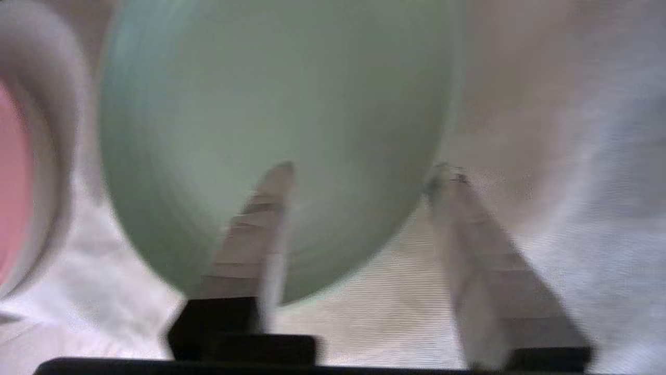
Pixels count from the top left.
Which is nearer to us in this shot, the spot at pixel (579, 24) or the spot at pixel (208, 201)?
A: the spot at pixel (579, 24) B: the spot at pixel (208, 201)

A: the spot at pixel (579, 24)

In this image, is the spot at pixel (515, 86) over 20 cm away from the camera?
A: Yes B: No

B: No

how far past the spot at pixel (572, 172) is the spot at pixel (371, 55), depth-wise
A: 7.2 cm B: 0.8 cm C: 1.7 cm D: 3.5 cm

D: 3.5 cm

